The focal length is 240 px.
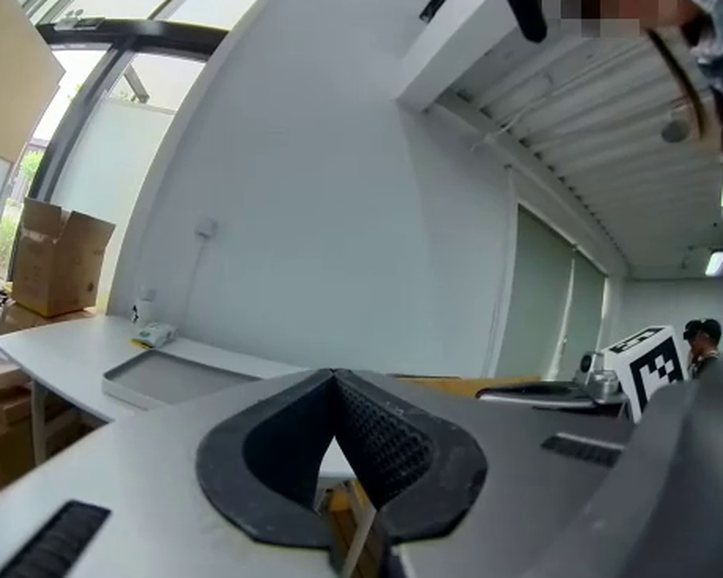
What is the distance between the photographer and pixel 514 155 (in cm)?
162.6

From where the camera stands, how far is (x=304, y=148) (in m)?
1.075

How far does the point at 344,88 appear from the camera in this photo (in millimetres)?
1134

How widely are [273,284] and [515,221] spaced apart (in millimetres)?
1907

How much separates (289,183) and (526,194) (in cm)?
219.0

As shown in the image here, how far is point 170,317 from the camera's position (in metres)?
0.880

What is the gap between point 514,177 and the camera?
177.4 centimetres

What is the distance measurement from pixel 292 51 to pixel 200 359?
5.691ft

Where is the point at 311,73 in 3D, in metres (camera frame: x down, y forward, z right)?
(-1.270, 1.043, -0.261)

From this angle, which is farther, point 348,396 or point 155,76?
point 155,76

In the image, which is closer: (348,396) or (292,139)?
(348,396)

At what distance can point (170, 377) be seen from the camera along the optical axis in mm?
504

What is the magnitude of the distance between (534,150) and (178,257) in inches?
109.59

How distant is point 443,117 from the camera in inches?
55.05

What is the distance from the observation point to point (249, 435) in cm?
6.1

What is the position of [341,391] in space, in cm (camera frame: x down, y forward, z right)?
(4.7, 10.5, -0.8)

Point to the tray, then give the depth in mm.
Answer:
[175,369], 552 mm

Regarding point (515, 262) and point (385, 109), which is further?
point (515, 262)
